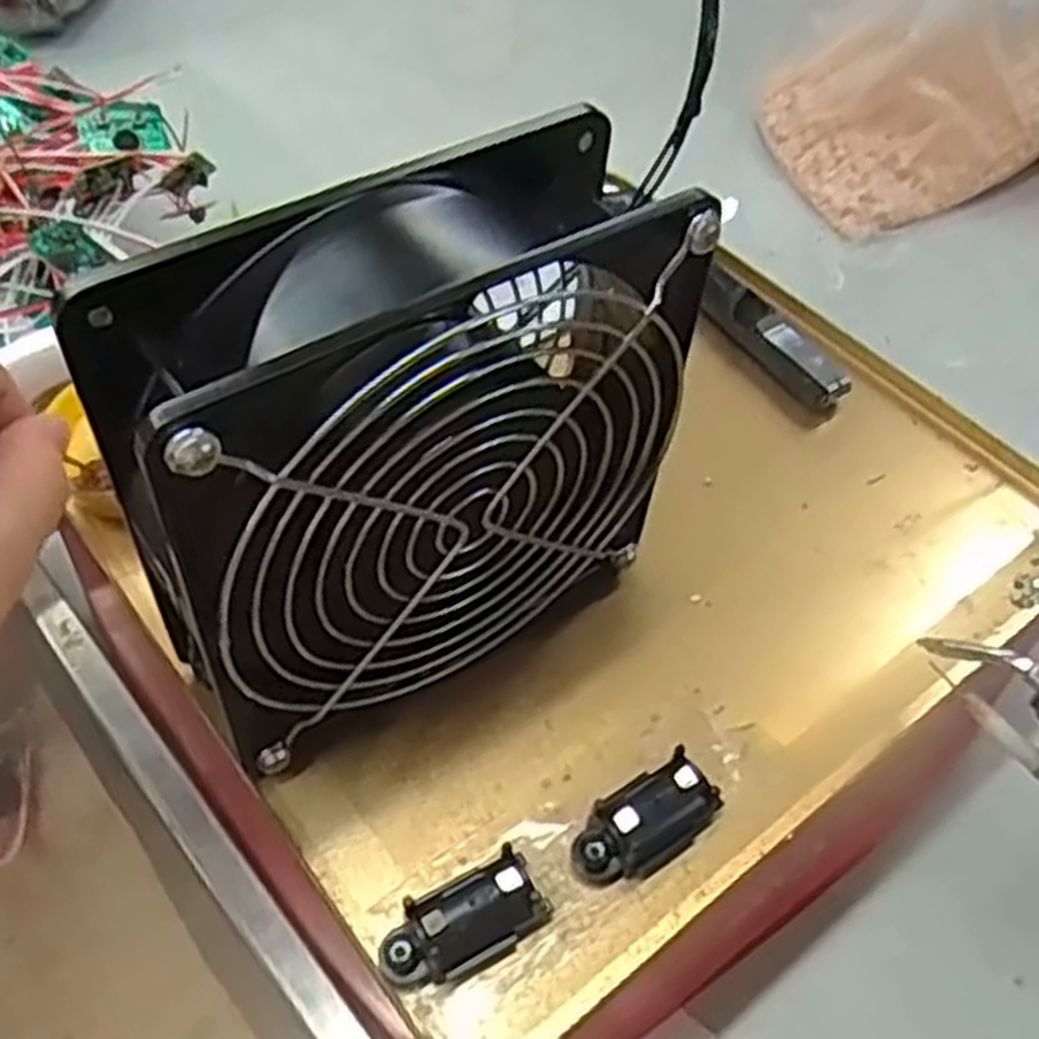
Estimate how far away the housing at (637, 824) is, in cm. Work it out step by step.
Edges: (573, 872), (708, 780)
True size ~ 3.7 cm
Apparent size = sqrt((708 - 573)**2 + (872 - 780)**2) = 163 px
Focal length ~ 1040 px
Depth = focal length * true size / apparent size = 1040 * 3.7 / 163 = 23.6 cm
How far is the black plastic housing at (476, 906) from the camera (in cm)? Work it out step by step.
Edges: (380, 968), (534, 883)
True size ~ 3.7 cm
Apparent size = sqrt((534 - 380)**2 + (968 - 883)**2) = 176 px
Depth = focal length * true size / apparent size = 1040 * 3.7 / 176 = 21.9 cm
